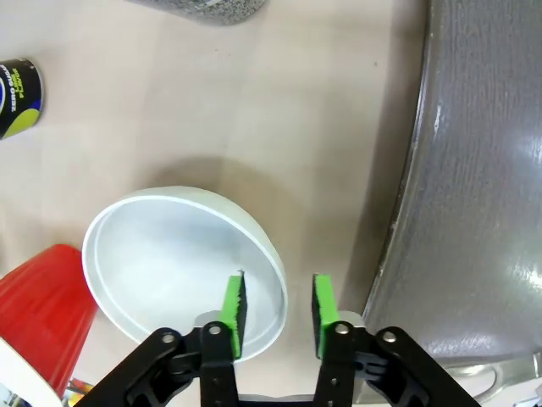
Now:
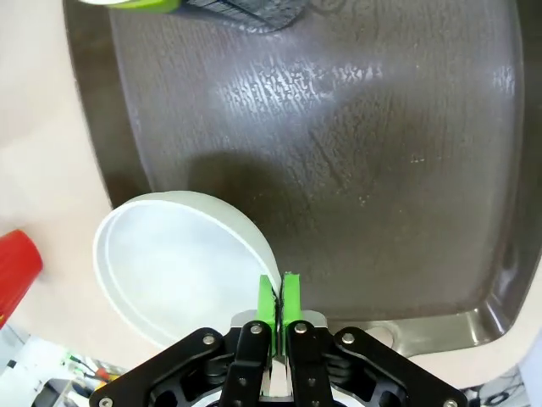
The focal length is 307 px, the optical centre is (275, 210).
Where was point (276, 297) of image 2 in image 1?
on the gripper
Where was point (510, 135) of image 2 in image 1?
out of view
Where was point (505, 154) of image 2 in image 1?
out of view
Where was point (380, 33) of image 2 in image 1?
out of view
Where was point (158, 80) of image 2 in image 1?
[472, 150]
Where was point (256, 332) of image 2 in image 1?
on the gripper
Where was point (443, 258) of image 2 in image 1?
out of view
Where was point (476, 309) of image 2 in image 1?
[540, 353]
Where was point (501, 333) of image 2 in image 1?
out of view
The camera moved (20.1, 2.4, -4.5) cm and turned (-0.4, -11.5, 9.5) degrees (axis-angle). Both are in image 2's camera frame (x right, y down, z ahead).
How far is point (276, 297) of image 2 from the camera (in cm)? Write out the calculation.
In image 1: it moves with the camera, so can't triangulate
Depth by eye ≈ 12.8 cm
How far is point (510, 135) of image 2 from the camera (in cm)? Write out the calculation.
In image 1: out of view, so can't triangulate
Depth by eye ≈ 14.2 cm
